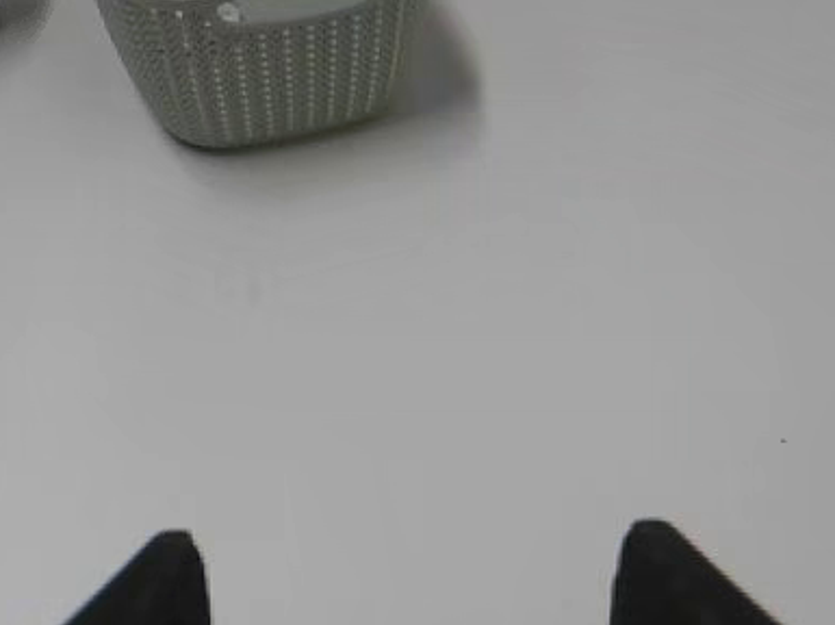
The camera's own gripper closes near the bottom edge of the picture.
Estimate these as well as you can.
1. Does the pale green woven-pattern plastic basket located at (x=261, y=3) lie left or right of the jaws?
Left.
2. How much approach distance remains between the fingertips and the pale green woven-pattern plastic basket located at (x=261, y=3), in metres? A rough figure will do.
0.39 m.
